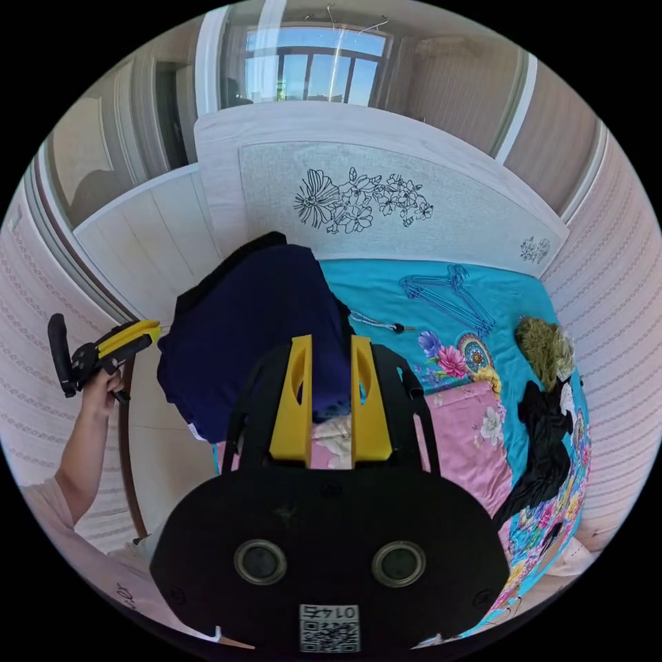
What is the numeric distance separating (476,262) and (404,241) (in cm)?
47.0

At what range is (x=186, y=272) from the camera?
2.476ft

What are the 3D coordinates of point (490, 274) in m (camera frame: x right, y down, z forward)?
(0.864, -0.333, 0.781)

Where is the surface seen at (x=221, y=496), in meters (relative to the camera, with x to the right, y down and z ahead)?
(-0.031, 0.046, 0.039)

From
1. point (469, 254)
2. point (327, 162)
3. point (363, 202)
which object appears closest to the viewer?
point (327, 162)

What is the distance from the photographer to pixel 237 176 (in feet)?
1.296

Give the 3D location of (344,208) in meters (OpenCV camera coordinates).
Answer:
(0.051, -0.407, 0.536)

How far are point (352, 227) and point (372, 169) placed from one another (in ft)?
0.673

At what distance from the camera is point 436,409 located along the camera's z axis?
0.505m

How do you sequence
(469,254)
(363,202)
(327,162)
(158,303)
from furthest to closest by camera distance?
(158,303) → (469,254) → (363,202) → (327,162)

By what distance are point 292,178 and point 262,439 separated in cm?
61.6

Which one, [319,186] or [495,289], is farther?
[495,289]

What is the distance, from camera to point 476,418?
49.0 centimetres

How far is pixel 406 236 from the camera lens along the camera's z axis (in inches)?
25.12

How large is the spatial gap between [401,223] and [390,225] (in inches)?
1.67

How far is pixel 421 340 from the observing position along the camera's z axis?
0.618 m

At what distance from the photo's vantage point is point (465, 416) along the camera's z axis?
19.43 inches

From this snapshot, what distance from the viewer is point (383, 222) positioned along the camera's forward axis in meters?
0.586

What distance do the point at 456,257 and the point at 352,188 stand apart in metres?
0.592

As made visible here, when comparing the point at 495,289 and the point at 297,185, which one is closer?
the point at 297,185

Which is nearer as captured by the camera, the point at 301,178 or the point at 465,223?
the point at 301,178

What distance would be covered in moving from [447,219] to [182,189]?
0.991m

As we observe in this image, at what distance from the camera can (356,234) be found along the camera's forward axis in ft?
2.046
